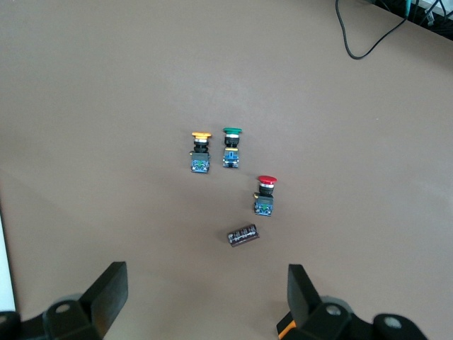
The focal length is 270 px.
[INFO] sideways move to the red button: 9.0 centimetres right.
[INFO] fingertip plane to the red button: 38.3 centimetres.
